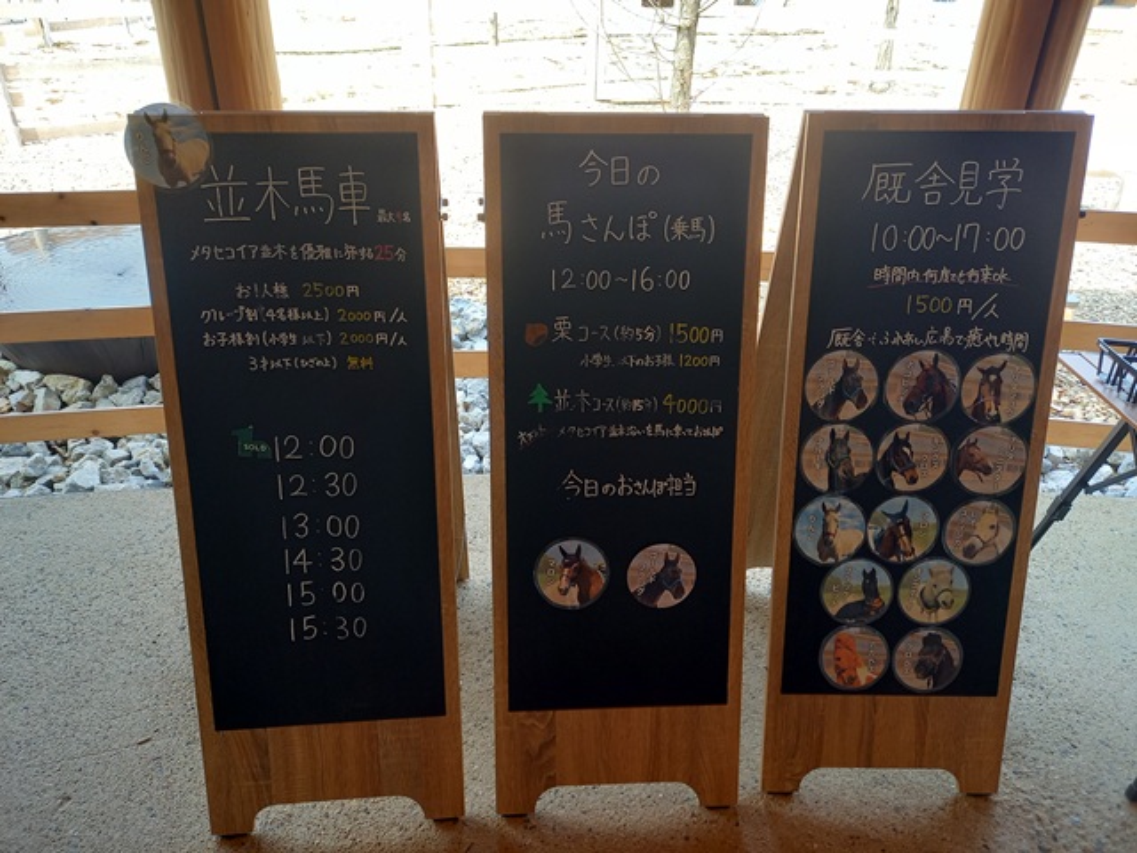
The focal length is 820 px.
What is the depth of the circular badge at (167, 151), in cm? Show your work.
Opposite edges: (124, 146), (210, 146)
Real size: about 13.1 cm
Apparent size = 210 - 124 = 86 px
Distance = focal length * real size / apparent size = 820 * 13.1 / 86 = 124.9 cm
